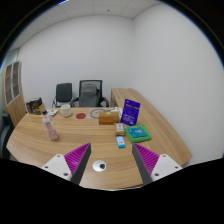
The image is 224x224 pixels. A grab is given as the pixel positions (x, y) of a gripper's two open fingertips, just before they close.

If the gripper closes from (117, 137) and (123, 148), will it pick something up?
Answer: Yes

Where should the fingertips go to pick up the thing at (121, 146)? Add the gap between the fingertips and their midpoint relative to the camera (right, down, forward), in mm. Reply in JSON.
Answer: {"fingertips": [[113, 144], [128, 144]], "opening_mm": 87, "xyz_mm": [53, 195, 490]}

